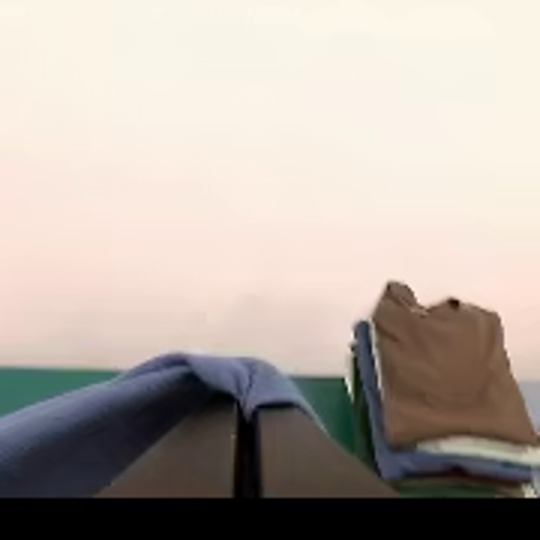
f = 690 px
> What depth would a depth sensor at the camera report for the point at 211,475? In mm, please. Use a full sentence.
From the viewpoint of this photo, the point at 211,475 is 111 millimeters away.
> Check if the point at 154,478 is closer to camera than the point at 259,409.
Yes.
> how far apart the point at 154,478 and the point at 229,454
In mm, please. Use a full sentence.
The distance from the point at 154,478 to the point at 229,454 is 16 millimeters.
